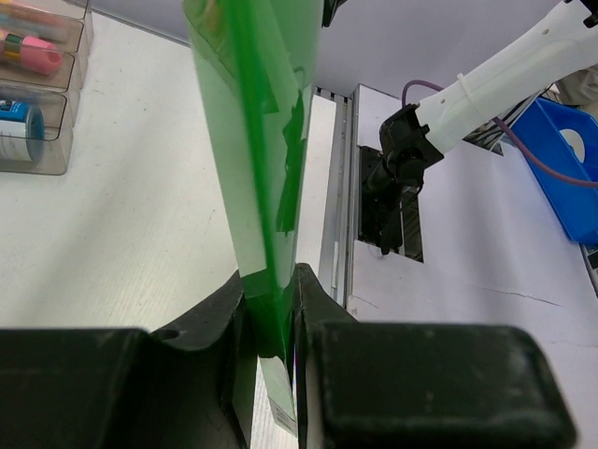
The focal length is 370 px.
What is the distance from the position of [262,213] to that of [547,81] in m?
0.449

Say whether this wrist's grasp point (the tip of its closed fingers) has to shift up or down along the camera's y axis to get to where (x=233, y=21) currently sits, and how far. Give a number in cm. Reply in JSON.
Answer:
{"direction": "up", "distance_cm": 4.4}

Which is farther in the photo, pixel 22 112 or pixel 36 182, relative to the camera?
pixel 36 182

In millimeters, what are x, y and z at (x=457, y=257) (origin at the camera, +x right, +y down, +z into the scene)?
(268, 48, 592)

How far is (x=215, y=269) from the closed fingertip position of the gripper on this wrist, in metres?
0.308

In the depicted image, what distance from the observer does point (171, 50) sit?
639 millimetres

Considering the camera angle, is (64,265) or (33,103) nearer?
(64,265)

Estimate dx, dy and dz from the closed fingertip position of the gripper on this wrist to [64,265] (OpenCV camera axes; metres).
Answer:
(-0.238, 0.023, 0.240)

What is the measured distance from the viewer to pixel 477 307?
1.795 feet

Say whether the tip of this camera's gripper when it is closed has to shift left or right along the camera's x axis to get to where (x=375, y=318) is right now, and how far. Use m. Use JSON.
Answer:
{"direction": "right", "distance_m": 0.025}

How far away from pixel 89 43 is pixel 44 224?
0.330m

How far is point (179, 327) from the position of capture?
0.082m

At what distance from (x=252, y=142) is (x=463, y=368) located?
0.044m

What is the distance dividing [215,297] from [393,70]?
0.747 m

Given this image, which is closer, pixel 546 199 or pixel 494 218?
pixel 494 218

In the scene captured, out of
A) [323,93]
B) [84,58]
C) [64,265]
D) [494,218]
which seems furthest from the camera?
[323,93]

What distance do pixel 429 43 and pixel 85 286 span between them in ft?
2.285

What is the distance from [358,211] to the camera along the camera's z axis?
0.566m

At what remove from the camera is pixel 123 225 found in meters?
0.434

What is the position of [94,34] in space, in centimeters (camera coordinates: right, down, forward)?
(-32.7, -32.1, 60.1)

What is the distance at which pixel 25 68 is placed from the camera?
0.499m

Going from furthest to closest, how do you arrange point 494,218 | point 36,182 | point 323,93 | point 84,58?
point 323,93 → point 494,218 → point 84,58 → point 36,182

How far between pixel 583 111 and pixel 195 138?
0.946 metres

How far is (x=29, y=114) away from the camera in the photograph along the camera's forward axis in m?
0.404

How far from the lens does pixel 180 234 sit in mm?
454

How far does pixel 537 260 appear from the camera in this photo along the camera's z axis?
65.6cm

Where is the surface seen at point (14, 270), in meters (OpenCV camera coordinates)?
(-0.283, 0.044, 0.370)
